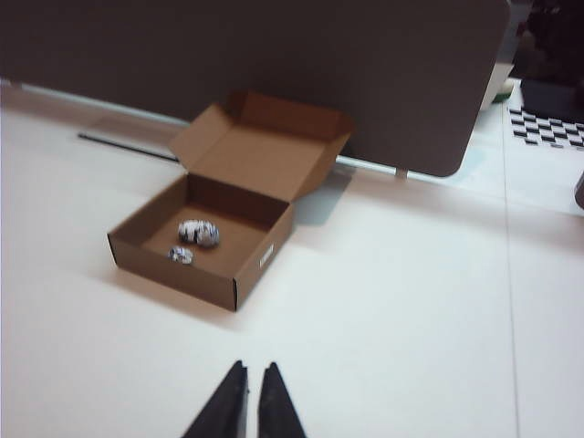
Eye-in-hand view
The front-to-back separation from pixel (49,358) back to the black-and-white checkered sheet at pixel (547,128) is 580 mm.
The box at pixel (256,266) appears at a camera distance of 582 mm.
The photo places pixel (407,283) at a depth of 620 mm.
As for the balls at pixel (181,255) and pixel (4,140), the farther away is pixel (4,140).
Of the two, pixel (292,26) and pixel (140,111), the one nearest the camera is pixel (292,26).
